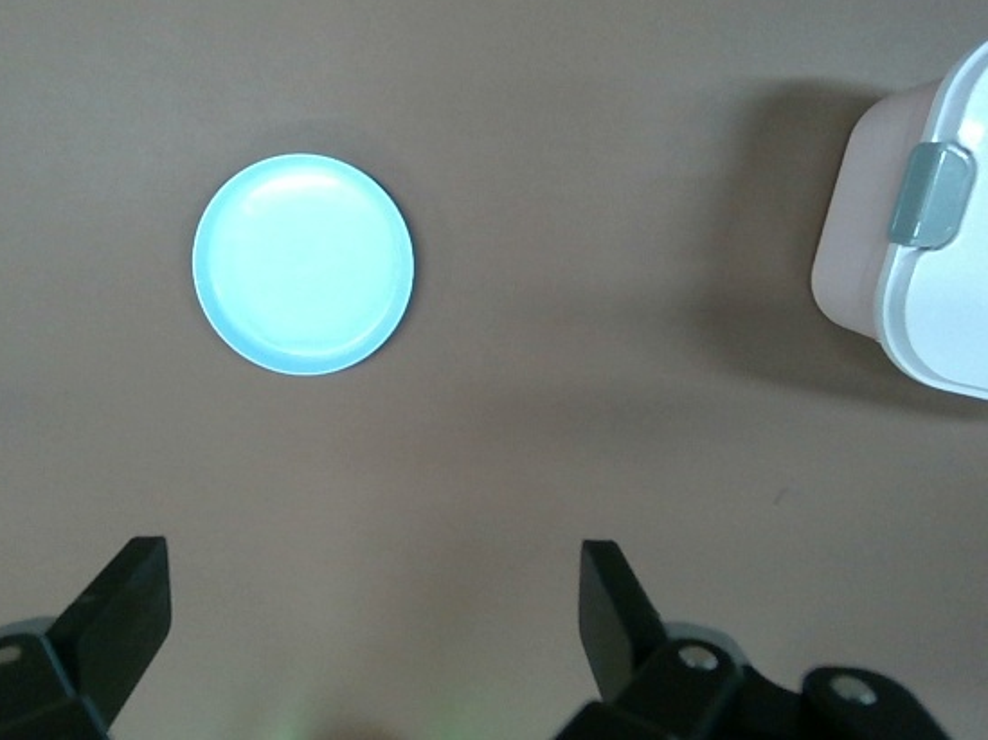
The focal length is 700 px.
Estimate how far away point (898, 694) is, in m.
0.095
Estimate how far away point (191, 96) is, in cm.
57.9
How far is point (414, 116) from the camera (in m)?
0.580
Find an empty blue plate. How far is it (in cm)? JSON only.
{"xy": [305, 263], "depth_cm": 59.7}
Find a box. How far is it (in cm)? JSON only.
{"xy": [934, 263], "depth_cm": 44.2}
